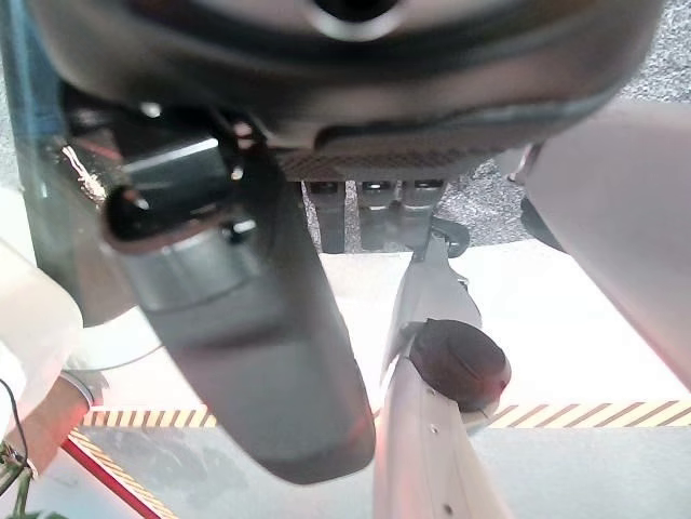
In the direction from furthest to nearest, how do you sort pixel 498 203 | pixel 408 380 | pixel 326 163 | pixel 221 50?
pixel 498 203 > pixel 408 380 > pixel 326 163 > pixel 221 50

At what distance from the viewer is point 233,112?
2.14 inches

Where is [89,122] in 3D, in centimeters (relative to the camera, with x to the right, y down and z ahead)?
(-4.0, -2.3, 5.2)

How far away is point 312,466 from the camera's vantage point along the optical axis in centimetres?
9.7

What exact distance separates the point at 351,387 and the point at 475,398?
0.24 meters

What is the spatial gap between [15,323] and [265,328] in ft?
1.17

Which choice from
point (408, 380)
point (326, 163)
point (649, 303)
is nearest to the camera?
point (326, 163)

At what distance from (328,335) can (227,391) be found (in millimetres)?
26

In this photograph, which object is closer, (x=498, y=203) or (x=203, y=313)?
(x=203, y=313)

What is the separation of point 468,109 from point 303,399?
2.78 inches

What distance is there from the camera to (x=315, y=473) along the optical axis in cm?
10.2

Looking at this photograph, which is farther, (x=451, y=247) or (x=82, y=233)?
(x=451, y=247)

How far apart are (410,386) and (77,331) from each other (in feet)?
1.16

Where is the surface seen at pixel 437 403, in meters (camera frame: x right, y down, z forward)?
(0.079, 0.110, 0.271)

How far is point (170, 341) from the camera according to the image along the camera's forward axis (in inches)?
2.48

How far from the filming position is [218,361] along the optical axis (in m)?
0.07

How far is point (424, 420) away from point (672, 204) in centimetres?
20.1

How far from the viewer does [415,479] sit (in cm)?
20.7

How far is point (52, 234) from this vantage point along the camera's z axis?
12.72 inches

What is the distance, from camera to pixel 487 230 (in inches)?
24.83

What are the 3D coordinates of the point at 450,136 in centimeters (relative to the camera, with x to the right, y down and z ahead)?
(2.1, -2.5, 6.2)

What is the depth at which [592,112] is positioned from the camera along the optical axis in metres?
0.06

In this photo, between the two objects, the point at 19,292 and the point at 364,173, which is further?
the point at 19,292
